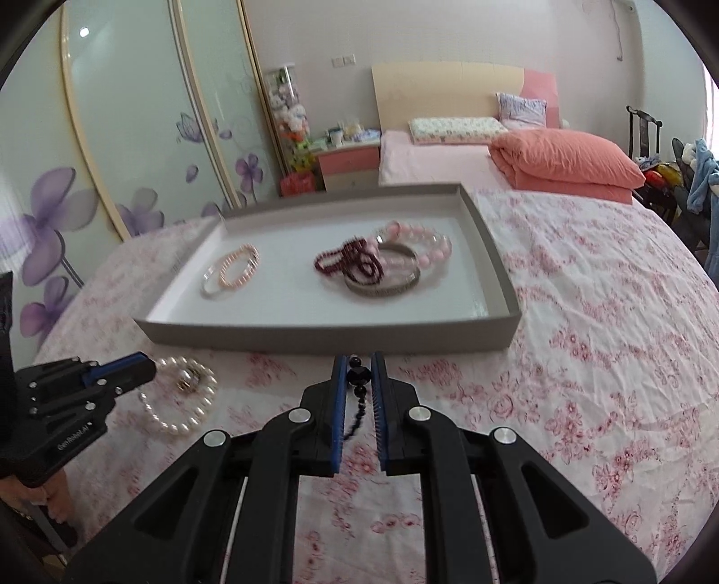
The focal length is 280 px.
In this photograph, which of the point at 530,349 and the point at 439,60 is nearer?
the point at 530,349

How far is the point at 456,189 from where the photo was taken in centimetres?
29.6

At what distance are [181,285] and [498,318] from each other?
12.54 inches

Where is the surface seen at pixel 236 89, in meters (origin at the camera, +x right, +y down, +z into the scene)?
(-0.857, -1.406, 1.408)

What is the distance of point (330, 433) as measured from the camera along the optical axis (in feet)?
0.241

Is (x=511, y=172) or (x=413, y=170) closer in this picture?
(x=511, y=172)

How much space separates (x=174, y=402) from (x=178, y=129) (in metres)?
1.479

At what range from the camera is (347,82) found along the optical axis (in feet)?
5.537

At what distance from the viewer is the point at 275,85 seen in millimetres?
1590

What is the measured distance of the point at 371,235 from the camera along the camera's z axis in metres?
0.292

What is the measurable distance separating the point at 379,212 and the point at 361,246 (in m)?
0.092

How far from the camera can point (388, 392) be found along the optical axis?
91 mm

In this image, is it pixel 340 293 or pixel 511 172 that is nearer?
pixel 340 293

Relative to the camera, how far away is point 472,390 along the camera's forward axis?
0.153 metres

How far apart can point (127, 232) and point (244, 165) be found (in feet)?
3.552

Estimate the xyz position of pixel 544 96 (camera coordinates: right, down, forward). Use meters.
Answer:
(1.450, -1.526, 1.383)

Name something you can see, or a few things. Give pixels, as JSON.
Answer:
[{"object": "black beaded strand", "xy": [358, 395]}]

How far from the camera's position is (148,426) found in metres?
0.157
